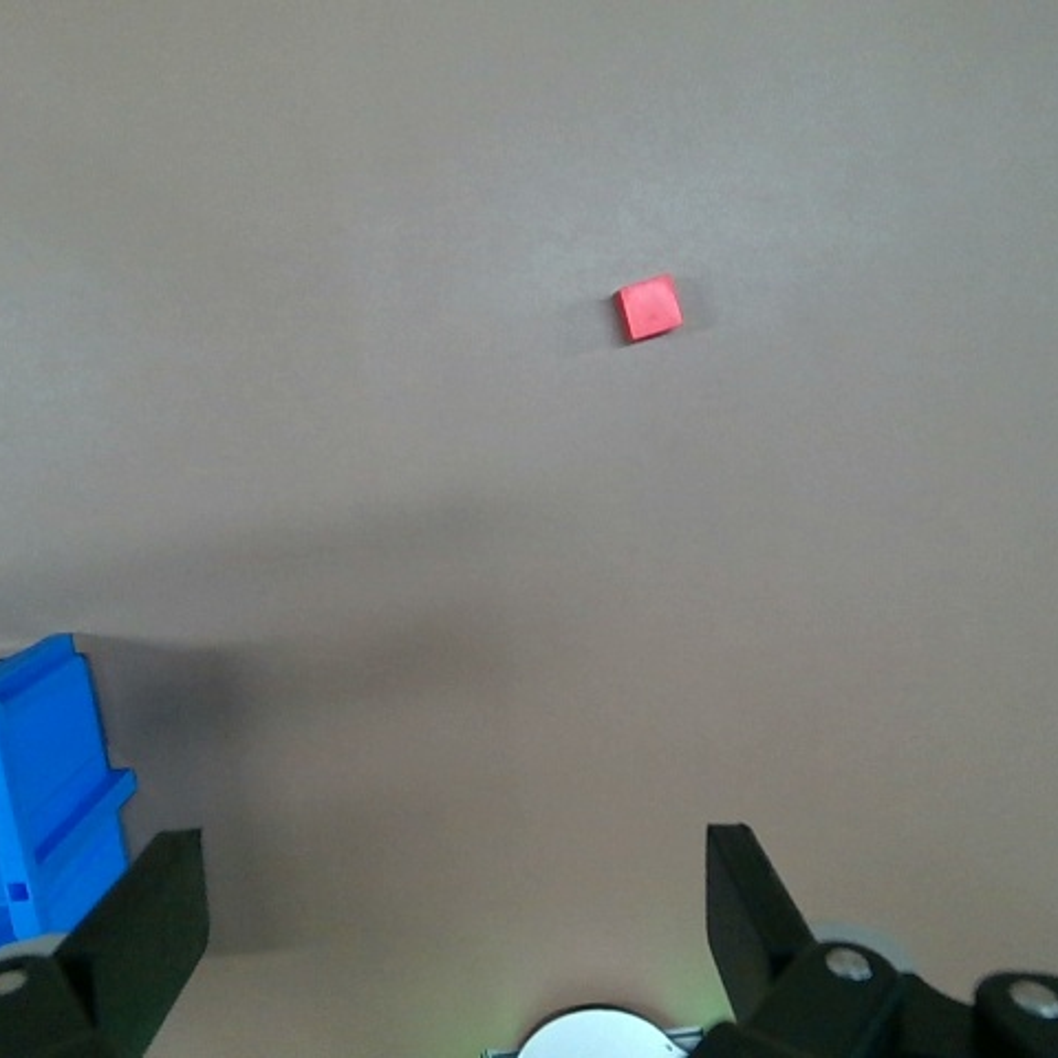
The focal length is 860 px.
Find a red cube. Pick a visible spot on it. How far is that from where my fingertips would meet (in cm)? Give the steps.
Where the fingertips would meet: at (456, 843), depth ≈ 16.4 cm
Red cube: at (651, 314), depth ≈ 57.3 cm
Forward = object depth − fingertip depth = 57.3 − 16.4 = 40.9 cm
Right of the fingertips ≈ 10.4 cm
Down from the fingertips ≈ -20.7 cm
Total distance = √(forward² + right² + down²) = √(40.9² + 10.4² + (-20.7)²) = 47.0 cm
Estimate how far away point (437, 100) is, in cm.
57.2
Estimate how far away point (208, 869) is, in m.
0.69
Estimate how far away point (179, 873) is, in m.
0.14
